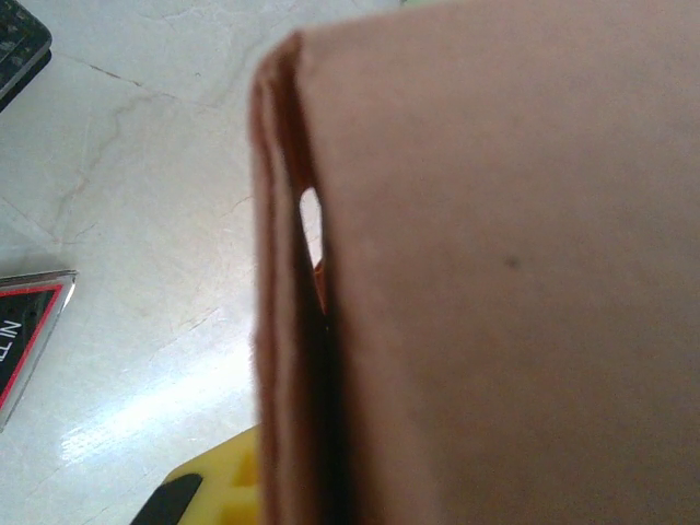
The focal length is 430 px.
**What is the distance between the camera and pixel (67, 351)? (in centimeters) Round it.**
18 centimetres

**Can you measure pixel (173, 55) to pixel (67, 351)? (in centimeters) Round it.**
13 centimetres

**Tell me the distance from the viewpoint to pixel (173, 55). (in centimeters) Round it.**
17 centimetres

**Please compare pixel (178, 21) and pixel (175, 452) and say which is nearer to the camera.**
pixel (178, 21)

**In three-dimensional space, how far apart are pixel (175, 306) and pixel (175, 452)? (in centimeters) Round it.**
8 centimetres

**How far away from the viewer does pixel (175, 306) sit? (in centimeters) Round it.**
20 centimetres

